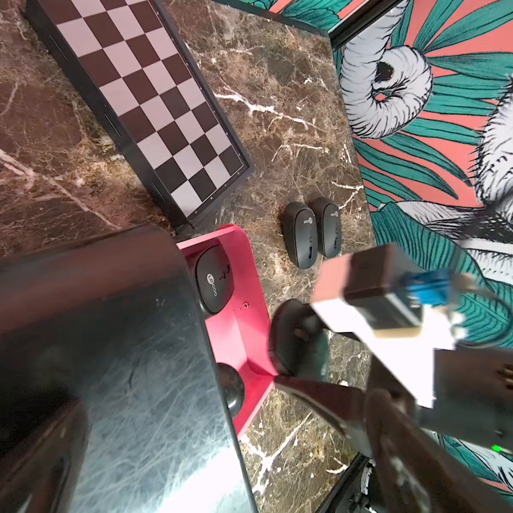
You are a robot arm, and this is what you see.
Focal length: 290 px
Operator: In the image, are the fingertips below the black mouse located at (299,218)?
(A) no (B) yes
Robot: (B) yes
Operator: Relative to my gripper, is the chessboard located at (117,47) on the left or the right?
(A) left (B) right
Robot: (A) left
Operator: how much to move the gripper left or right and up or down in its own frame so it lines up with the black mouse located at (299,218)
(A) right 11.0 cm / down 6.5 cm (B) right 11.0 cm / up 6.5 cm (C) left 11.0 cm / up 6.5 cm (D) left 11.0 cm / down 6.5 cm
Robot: (A) right 11.0 cm / down 6.5 cm
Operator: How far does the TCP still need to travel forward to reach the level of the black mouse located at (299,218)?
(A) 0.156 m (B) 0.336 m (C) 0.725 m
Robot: (B) 0.336 m
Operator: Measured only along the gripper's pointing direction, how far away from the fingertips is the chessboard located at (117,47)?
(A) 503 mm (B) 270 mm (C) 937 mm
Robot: (B) 270 mm
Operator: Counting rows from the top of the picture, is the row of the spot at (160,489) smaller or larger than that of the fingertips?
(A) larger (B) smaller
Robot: (A) larger
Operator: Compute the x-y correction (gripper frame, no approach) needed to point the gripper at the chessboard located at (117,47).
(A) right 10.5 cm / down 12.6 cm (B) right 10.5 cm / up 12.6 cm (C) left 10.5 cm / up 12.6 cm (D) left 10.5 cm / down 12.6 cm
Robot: (C) left 10.5 cm / up 12.6 cm
